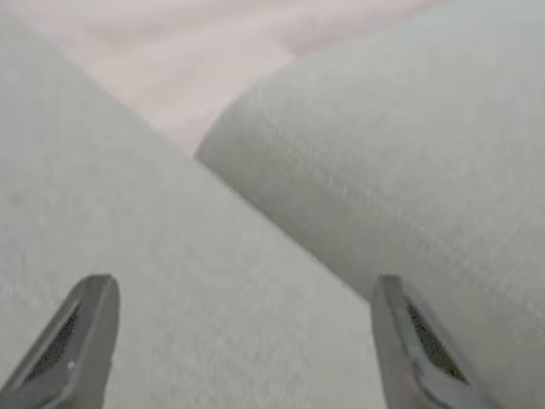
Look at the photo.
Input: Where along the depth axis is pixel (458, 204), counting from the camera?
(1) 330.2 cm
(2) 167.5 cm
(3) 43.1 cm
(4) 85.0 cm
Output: 3
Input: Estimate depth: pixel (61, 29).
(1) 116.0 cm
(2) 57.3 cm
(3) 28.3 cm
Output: 1
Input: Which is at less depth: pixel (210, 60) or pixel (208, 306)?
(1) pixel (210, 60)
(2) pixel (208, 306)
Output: 2
